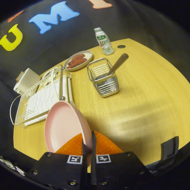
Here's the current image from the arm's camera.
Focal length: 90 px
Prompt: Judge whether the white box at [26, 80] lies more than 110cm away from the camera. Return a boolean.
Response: false

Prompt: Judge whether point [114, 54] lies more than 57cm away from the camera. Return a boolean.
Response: false

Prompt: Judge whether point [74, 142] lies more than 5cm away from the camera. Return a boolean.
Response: true

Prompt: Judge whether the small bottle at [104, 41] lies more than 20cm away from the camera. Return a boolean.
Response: true

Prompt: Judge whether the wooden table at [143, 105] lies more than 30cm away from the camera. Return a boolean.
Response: false

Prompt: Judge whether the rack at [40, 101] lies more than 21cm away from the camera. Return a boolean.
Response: true

